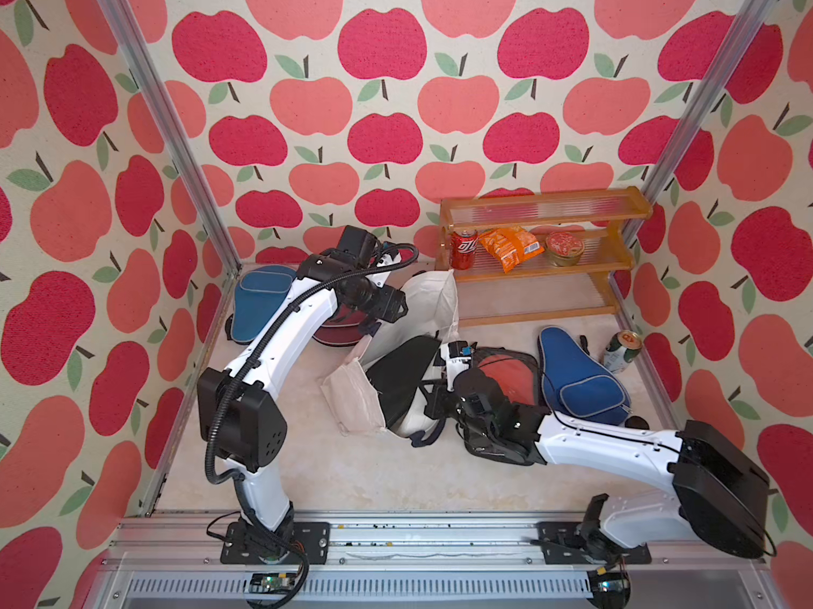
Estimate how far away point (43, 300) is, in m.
0.602
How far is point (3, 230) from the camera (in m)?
0.539
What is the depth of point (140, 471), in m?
0.842
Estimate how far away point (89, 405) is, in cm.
69.3
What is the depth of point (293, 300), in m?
0.555
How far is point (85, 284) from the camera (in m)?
0.681
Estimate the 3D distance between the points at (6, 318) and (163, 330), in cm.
37.4
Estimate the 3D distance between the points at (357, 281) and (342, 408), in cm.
32.8
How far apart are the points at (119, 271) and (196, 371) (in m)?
0.381
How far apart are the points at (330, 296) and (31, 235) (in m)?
0.452
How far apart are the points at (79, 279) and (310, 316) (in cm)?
44.4
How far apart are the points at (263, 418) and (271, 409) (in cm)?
1.4
